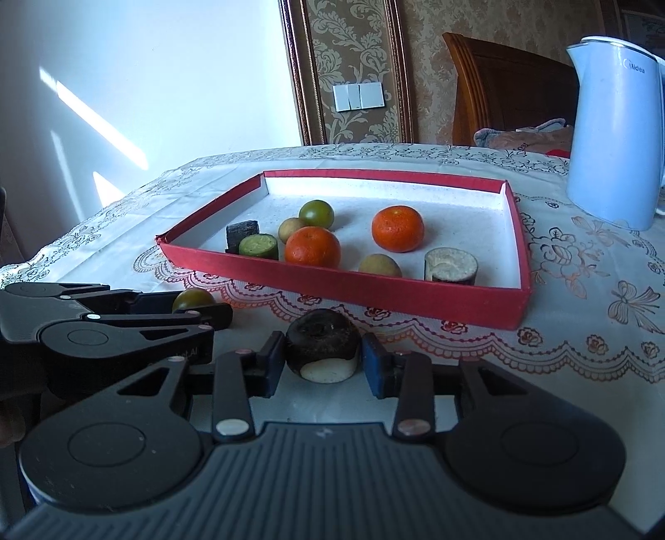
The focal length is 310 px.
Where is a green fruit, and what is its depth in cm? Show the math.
Pixel: (315, 212)
Endpoints: (300, 210), (334, 216)
Apparent size = sqrt((334 - 300)^2 + (216 - 210)^2) = 35 px
True size ≈ 3.3 cm
Distance from the camera = focal length * true size / apparent size = 310 * 3.3 / 35 = 29.2 cm
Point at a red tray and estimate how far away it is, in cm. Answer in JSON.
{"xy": [481, 304], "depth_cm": 16.5}
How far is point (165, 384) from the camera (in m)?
0.068
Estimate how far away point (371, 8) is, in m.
0.768
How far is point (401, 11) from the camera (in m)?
0.812
